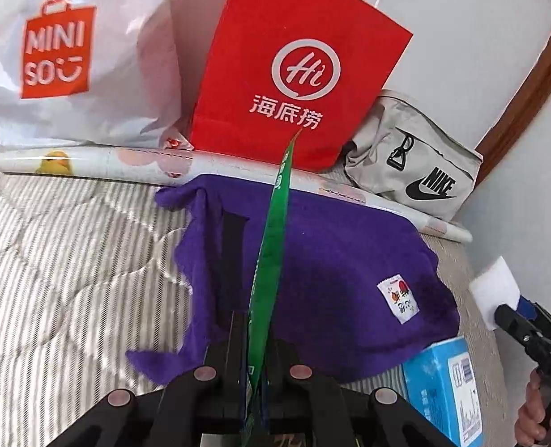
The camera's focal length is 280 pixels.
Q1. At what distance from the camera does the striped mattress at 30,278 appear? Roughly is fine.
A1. ~172 mm

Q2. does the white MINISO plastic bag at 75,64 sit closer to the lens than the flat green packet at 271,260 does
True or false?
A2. false

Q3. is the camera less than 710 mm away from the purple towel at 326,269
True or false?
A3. true

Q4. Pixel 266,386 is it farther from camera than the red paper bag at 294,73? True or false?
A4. false

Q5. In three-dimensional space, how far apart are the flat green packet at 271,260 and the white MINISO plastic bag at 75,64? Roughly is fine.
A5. ~253 mm

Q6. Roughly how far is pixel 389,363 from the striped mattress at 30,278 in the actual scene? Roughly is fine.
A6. ~362 mm

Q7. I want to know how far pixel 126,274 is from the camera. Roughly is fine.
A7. ~222 mm

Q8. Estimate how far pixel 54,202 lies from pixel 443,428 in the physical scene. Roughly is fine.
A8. ~486 mm

